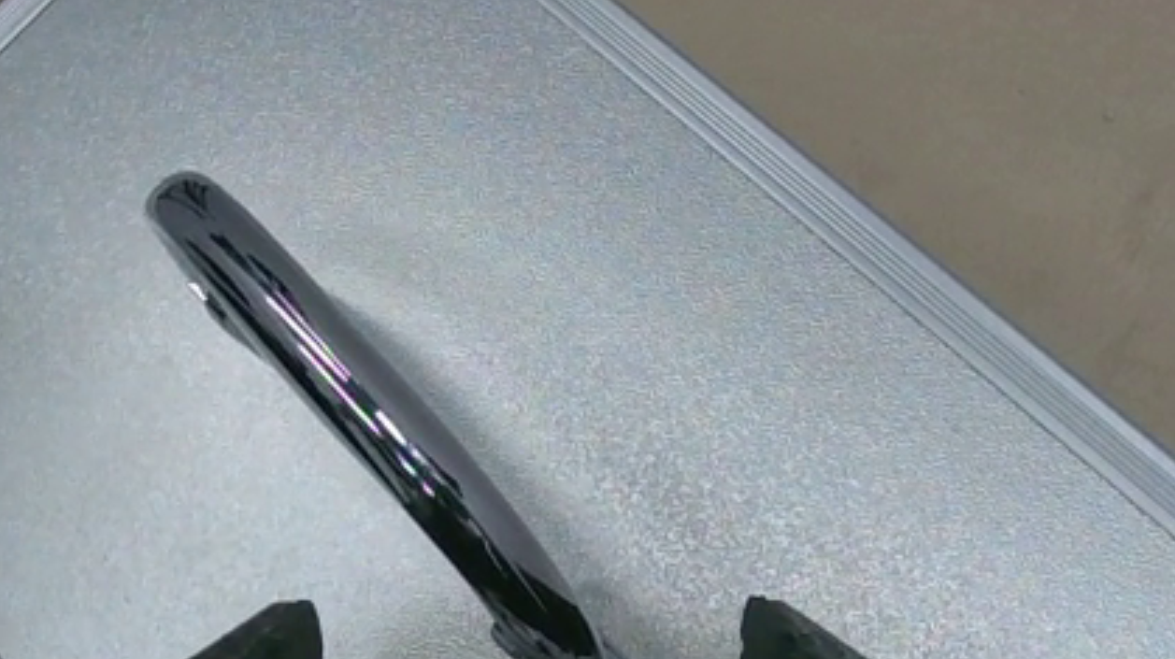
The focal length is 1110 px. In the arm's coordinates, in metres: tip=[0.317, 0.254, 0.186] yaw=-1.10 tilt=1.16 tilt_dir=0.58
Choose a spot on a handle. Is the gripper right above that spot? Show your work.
Handle: at (248, 281)
Where the gripper would land: (525, 626)
Gap right in the picture ≈ -0.025 m
Gap up in the picture ≈ 0.036 m
Picture right, in the arm's axes = (cos(yaw), sin(yaw)) = (cos(-1.10), sin(-1.10)) = (0.454, -0.891)
Picture up, in the arm's axes = (-sin(yaw), cos(yaw)) = (0.891, 0.454)
Move = gap right × picture right + gap up × picture up = -0.025 × (0.454, -0.891) + 0.036 × (0.891, 0.454) = (0.021, 0.039) m
New position = tip + move = (0.317, 0.254) + (0.021, 0.039) = (0.338, 0.293) m
Distance to move = √(0.021² + 0.039²) = 0.044 m
Lined up (within 0.02 m)? 0.044 ≥ 0.02, so no
